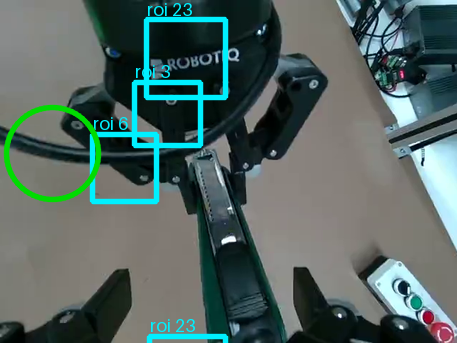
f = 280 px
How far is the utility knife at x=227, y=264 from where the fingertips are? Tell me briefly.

About 3.7 cm.

